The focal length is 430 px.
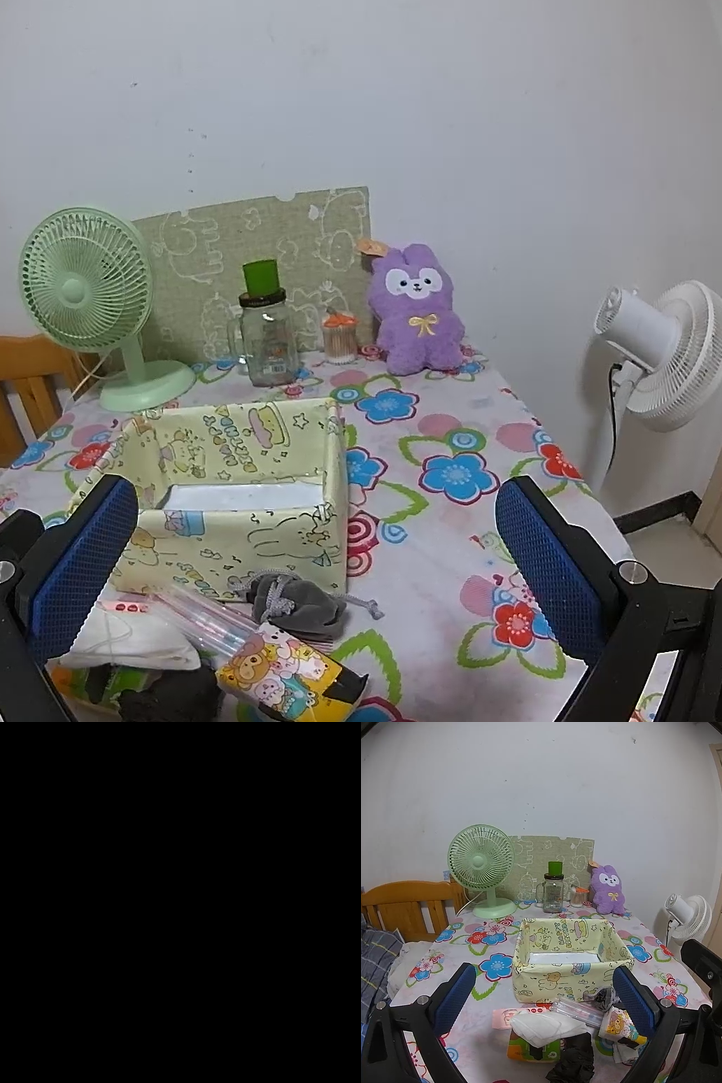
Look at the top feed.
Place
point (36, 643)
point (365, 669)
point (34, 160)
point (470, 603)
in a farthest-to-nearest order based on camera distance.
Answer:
point (34, 160) → point (470, 603) → point (365, 669) → point (36, 643)

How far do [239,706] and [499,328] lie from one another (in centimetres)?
74.1

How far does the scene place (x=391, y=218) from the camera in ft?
2.327

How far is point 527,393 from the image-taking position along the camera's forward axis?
0.855 meters

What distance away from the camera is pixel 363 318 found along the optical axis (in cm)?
77.1

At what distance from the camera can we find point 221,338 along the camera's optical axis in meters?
0.759

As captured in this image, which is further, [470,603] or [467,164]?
[467,164]

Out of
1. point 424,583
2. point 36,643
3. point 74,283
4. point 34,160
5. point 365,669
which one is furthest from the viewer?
point 34,160

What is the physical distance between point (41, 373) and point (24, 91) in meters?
0.592

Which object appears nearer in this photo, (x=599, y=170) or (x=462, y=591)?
(x=462, y=591)

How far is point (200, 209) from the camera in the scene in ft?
2.206

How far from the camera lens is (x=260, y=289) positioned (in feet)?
1.979

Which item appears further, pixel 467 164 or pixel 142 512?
pixel 467 164

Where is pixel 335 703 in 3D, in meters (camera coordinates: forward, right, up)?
(0.175, -0.008, -0.180)

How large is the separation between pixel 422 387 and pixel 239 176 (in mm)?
455

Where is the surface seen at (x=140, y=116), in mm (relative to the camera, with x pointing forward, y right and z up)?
(592, -373, 430)

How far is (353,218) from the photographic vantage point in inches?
27.74

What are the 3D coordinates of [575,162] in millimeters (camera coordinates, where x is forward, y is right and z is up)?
(688, 420, 373)

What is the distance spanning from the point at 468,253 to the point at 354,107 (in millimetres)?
322

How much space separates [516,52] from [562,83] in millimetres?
106

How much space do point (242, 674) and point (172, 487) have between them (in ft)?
0.857

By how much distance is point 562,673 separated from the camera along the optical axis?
0.659ft

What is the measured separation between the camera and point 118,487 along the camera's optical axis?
0.300 feet
